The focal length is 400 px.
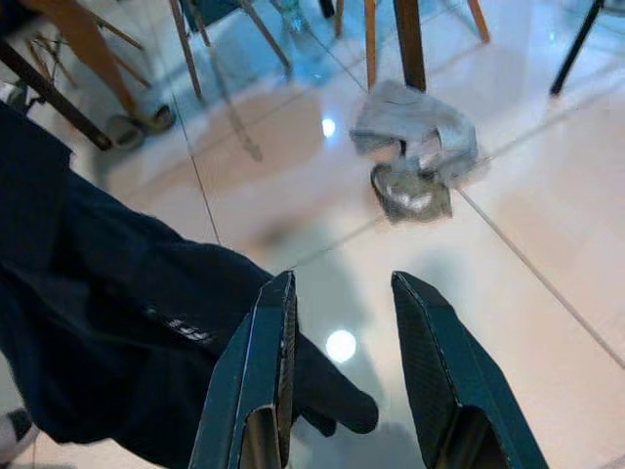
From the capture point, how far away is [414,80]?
107.5cm

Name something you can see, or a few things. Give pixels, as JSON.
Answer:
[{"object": "garment", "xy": [108, 323]}]

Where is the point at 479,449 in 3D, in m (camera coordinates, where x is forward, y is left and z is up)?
(0.070, -0.029, -0.037)

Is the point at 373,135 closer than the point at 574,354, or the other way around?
the point at 574,354

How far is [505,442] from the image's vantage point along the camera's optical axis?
0.203 feet

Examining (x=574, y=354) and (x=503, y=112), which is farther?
(x=503, y=112)

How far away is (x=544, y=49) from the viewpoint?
1057 mm

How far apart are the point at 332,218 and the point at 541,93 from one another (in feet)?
1.949

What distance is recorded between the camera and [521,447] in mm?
62

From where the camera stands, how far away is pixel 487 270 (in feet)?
2.628

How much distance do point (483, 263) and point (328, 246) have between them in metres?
0.333

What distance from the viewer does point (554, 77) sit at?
99.6cm

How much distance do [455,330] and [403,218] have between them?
2.797ft

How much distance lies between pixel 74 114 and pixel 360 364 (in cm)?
124.5

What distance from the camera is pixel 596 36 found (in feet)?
3.347

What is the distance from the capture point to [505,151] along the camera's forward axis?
928 millimetres

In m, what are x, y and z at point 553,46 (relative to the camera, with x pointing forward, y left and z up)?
(1.054, -0.632, 0.487)

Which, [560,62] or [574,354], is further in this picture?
[560,62]
